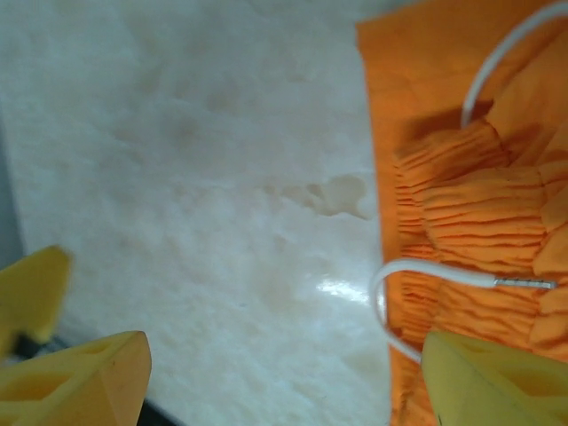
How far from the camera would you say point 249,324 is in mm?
286

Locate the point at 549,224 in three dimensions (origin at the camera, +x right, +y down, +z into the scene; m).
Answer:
(0.092, 0.003, 0.119)

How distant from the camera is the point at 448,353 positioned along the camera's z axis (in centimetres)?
8.0

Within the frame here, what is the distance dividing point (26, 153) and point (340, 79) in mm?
452

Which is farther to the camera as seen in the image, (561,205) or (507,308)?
(507,308)

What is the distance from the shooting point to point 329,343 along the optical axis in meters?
0.24

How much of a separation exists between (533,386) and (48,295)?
9.81 inches

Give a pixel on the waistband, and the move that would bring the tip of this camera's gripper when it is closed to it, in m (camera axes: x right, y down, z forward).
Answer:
(461, 222), offset (0.069, -0.033, 0.043)

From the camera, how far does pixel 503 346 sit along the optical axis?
8.0cm

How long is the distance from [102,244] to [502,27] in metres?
0.40

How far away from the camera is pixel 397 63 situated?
0.540 feet

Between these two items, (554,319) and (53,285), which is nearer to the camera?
(554,319)

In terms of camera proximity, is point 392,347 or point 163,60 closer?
point 392,347

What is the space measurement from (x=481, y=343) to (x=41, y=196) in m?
0.53

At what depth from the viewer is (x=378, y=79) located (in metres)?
0.17

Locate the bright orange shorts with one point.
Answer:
[470,205]

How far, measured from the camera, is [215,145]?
0.27m

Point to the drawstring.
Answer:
(427,271)

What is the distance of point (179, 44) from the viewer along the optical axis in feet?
0.86

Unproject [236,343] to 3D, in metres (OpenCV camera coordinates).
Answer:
(-0.041, 0.109, 0.300)
